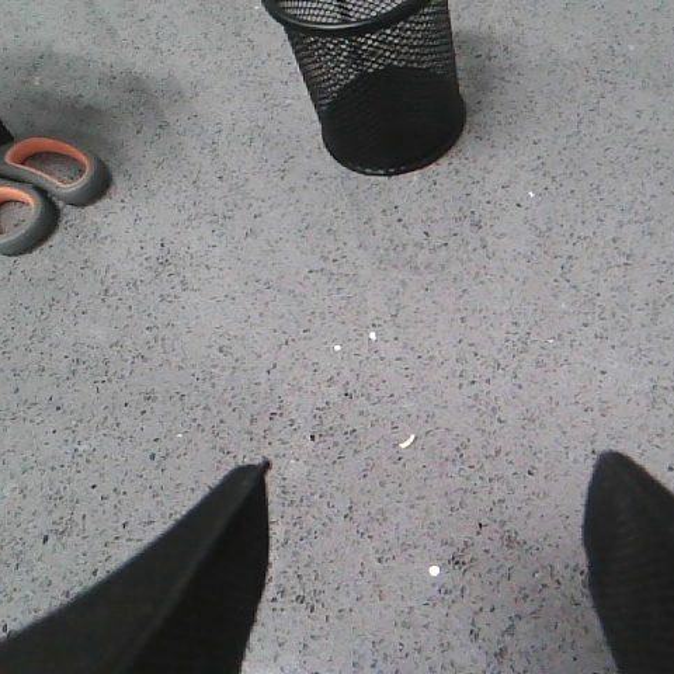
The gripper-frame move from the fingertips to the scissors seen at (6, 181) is 239 mm left, 7 mm up and 306 mm forward.
